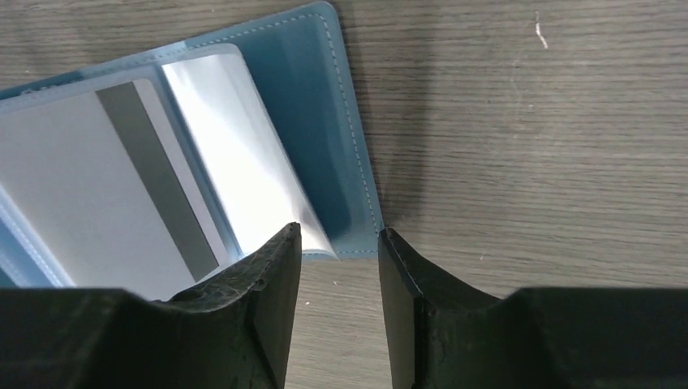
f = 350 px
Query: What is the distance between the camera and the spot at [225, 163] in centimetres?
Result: 15.0 centimeters
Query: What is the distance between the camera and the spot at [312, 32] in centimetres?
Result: 12.2 centimeters
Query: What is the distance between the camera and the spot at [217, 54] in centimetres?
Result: 12.9 centimeters
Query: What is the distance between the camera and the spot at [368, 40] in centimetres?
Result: 12.2 centimeters
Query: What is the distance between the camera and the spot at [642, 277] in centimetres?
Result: 14.4 centimeters
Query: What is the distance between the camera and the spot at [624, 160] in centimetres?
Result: 12.4 centimeters
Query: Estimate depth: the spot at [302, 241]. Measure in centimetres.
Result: 15.1 centimeters
